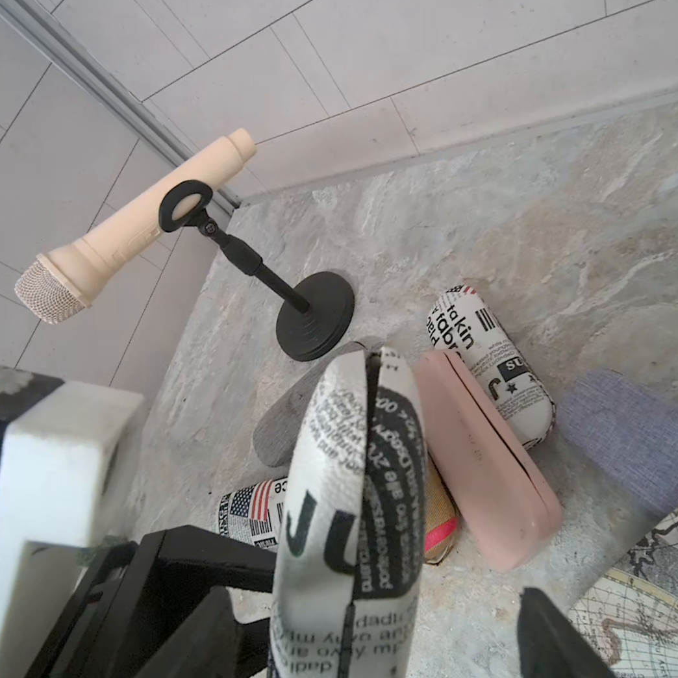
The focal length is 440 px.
Measured from the fingertips, the pink case located at [487, 459] is 23.6 centimeters away.
